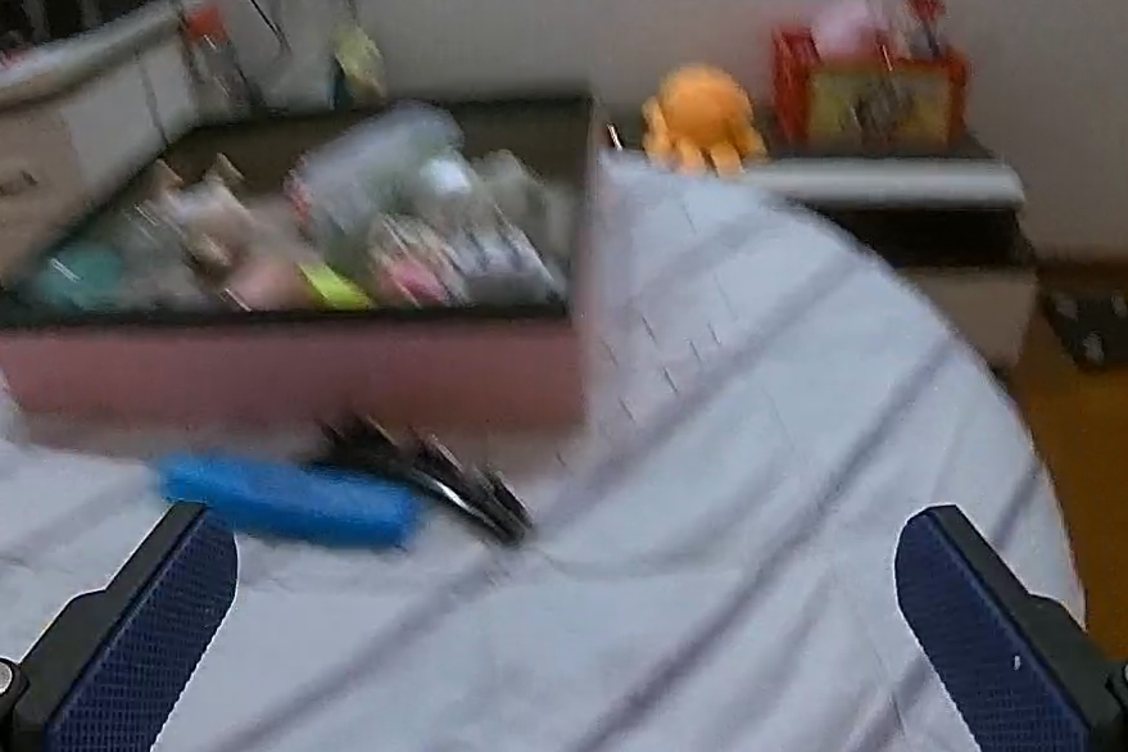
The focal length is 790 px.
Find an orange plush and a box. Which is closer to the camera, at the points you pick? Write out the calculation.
Orange plush: at (701, 117), depth ≈ 116.5 cm
Box: at (408, 367), depth ≈ 27.8 cm
Compare the depths: 27.8 < 116.5
Closer: box
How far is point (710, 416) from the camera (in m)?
0.284
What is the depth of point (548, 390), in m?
0.278
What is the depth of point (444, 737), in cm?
18.3
